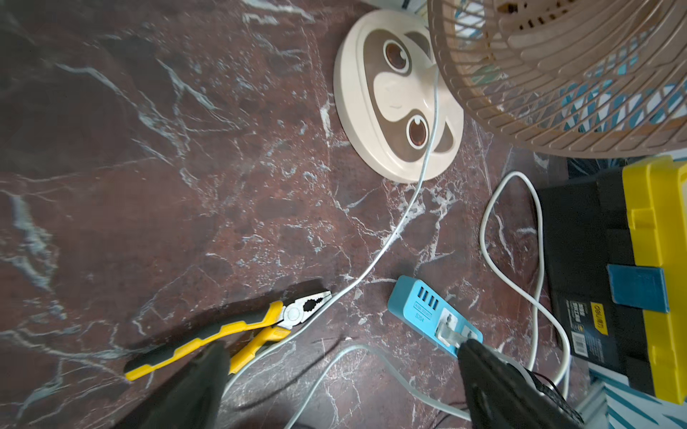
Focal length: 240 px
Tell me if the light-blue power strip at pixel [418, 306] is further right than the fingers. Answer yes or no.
yes
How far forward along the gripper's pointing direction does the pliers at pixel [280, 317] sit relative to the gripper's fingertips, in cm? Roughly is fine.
approximately 10 centimetres
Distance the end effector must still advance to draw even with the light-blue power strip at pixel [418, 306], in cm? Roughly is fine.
approximately 16 centimetres
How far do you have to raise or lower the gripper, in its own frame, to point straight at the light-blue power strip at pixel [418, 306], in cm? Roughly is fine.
down 14 centimetres
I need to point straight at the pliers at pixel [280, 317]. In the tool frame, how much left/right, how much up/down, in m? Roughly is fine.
left 0.06 metres and down 0.10 metres
